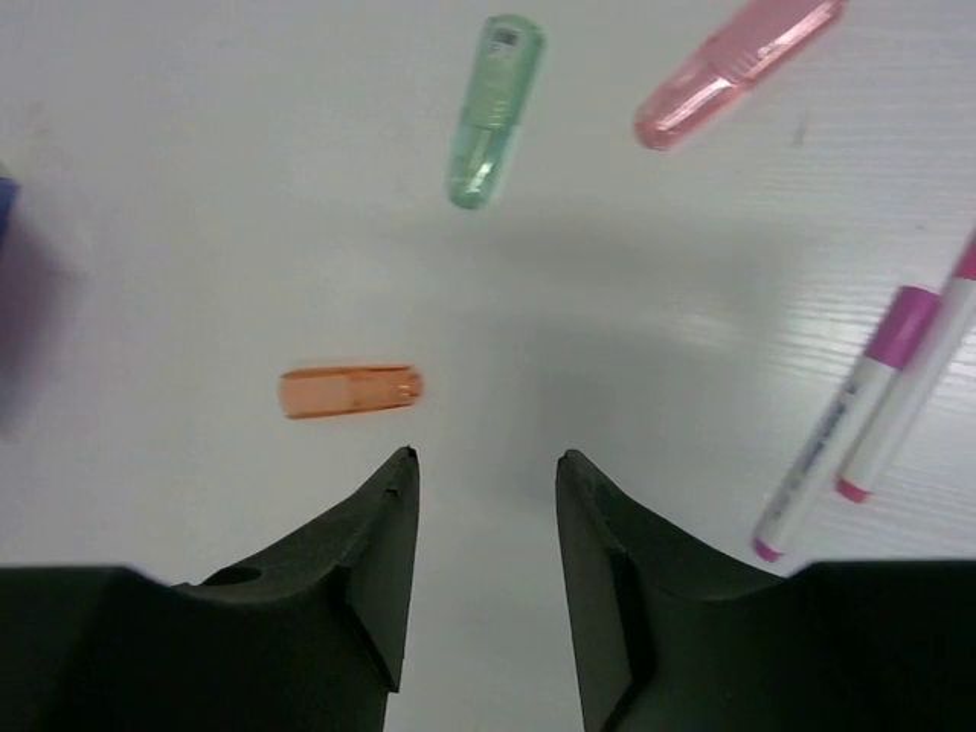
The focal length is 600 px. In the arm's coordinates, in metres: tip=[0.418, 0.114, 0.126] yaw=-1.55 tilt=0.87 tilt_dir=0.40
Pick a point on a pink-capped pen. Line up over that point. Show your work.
Pink-capped pen: pixel (767, 31)
Spot straight below the gripper: (611, 400)
Offset right in the picture ≈ 0.062 m
Offset up in the picture ≈ 0.146 m
Picture right, in the arm's axes = (cos(yaw), sin(yaw)) = (cos(-1.55), sin(-1.55)) = (0.021, -1.000)
Picture up, in the arm's axes = (-sin(yaw), cos(yaw)) = (1.000, 0.021)
Move = offset right × picture right + offset up × picture up = 0.062 × (0.021, -1.000) + 0.146 × (1.000, 0.021) = (0.147, -0.059) m
New position = tip + move = (0.418, 0.114) + (0.147, -0.059) = (0.565, 0.055) m
Distance to move = √(0.147² + (-0.059)²) = 0.158 m
Lined up before the move (within 0.02 m)? 0.158 ≥ 0.02, so no
